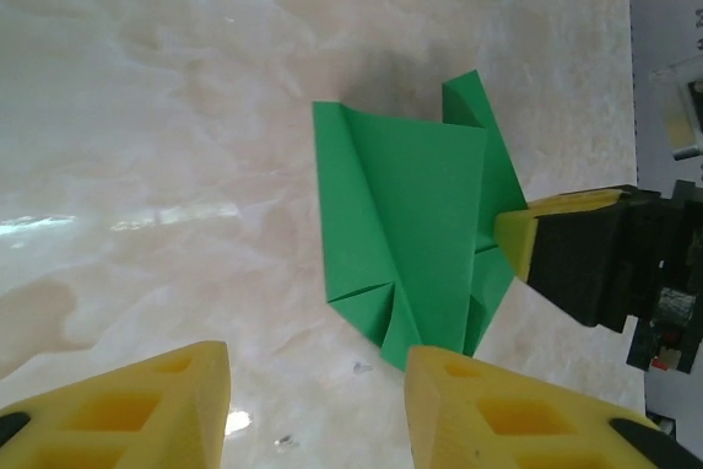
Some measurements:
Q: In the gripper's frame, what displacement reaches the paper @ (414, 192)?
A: Right: 46 millimeters / down: 31 millimeters / forward: 140 millimeters.
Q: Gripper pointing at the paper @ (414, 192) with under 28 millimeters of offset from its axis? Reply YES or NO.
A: NO.
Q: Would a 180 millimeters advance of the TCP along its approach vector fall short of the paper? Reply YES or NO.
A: NO.
